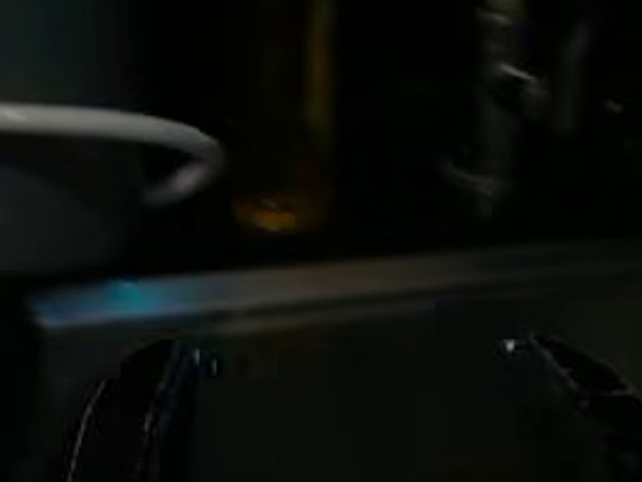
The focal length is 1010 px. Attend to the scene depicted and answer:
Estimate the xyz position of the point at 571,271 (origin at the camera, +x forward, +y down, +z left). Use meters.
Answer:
(0.520, 0.015, -0.128)

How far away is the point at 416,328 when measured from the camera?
496 millimetres

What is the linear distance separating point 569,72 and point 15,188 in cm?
27.0

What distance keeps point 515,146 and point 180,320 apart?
0.682 ft

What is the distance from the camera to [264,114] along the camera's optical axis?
48.2 centimetres

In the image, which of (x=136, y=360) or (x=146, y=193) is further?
(x=146, y=193)

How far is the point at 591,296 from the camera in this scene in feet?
1.715

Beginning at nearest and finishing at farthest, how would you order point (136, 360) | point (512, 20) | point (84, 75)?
1. point (136, 360)
2. point (84, 75)
3. point (512, 20)

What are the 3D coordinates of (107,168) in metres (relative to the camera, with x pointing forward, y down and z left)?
(0.442, -0.033, 0.095)

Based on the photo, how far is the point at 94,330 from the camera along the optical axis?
0.445 m

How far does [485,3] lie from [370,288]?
16.2 centimetres

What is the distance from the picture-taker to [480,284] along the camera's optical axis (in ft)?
1.664

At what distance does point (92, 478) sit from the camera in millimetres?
77

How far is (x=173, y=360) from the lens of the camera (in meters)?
0.095

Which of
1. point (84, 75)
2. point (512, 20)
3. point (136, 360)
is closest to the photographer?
point (136, 360)

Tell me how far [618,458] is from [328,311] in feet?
1.316

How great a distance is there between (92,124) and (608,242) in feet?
0.922

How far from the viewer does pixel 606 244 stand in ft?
1.758

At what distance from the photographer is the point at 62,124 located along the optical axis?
1.335 ft

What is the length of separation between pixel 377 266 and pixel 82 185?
0.153m

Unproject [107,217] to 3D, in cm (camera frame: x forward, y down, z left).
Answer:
(45.4, -1.1, 9.7)

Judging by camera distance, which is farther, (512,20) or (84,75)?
(512,20)

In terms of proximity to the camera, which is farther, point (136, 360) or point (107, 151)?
point (107, 151)
